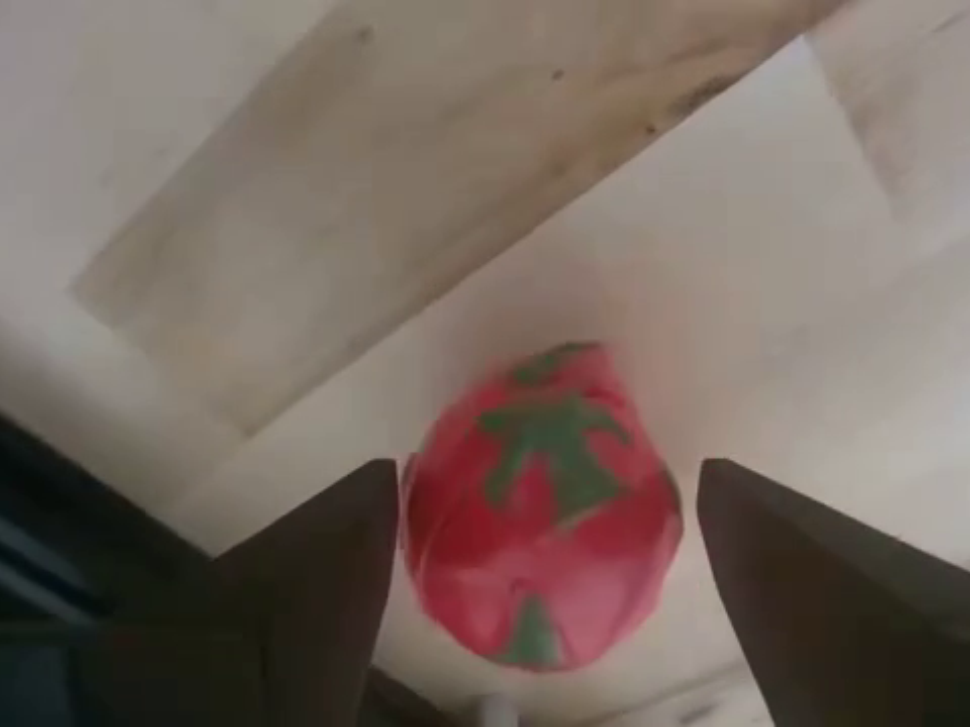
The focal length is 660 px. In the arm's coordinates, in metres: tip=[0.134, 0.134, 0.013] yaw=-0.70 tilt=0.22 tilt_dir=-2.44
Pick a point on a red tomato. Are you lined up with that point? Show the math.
Red tomato: at (542, 530)
Going straight down, the gripper lands at: (559, 479)
Offset right in the picture ≈ -0.004 m
Offset up in the picture ≈ 0.008 m (measured in the arm's xy plane; from this camera angle, the point appears below the landing spot)
Picture right, in the arm's axes = (cos(yaw), sin(yaw)) = (cos(-0.70), sin(-0.70)) = (0.765, -0.644)
Picture up, in the arm's axes = (-sin(yaw), cos(yaw)) = (0.644, 0.765)
Move = offset right × picture right + offset up × picture up = -0.004 × (0.765, -0.644) + 0.008 × (0.644, 0.765) = (0.002, 0.009) m
Goal = tip + move = (0.134, 0.134) + (0.002, 0.009) = (0.136, 0.143) m
Length of the move = √(0.002² + 0.009²) = 0.009 m
Lined up (within 0.02 m)? 0.009 < 0.02, so yes
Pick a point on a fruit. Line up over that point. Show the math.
Fruit: at (443, 546)
Going straight down, the gripper lands at: (559, 479)
Offset right in the picture ≈ -0.018 m
Offset up in the picture ≈ 0.004 m
Picture right, in the arm's axes = (cos(yaw), sin(yaw)) = (cos(-0.70), sin(-0.70)) = (0.765, -0.644)
Picture up, in the arm's axes = (-sin(yaw), cos(yaw)) = (0.644, 0.765)
Move = offset right × picture right + offset up × picture up = -0.018 × (0.765, -0.644) + 0.004 × (0.644, 0.765) = (-0.011, 0.015) m
Goal = tip + move = (0.134, 0.134) + (-0.011, 0.015) = (0.123, 0.149) m
Length of the move = √((-0.011)² + 0.015²) = 0.019 m
Lined up to begin with (within 0.02 m)? 0.019 < 0.02, so yes
